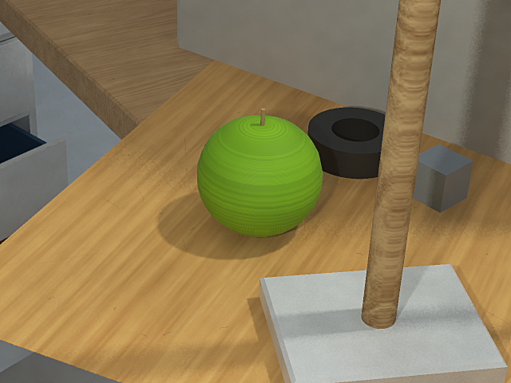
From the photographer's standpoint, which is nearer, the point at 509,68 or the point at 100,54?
the point at 509,68

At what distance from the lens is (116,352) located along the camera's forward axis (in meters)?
0.569

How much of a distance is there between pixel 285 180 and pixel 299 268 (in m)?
0.053

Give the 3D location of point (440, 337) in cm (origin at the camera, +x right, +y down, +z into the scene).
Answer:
(9.4, 7.4, 56.7)

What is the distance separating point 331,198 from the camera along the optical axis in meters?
0.702

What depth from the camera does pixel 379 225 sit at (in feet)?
1.772

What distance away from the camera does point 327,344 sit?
1.833 feet

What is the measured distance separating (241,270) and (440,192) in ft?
0.461

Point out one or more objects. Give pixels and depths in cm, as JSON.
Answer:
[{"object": "block", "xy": [441, 178], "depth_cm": 68.2}]

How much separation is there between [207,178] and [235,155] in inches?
0.93

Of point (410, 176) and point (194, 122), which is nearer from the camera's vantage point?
point (410, 176)

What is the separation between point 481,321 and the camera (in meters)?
0.579

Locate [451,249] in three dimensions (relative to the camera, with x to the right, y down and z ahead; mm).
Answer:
(116, 34, 660)

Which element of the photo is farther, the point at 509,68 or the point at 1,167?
the point at 1,167

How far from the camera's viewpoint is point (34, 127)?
1.803m

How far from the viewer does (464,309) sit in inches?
23.12

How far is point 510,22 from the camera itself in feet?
2.311

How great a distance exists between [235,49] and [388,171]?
0.347m
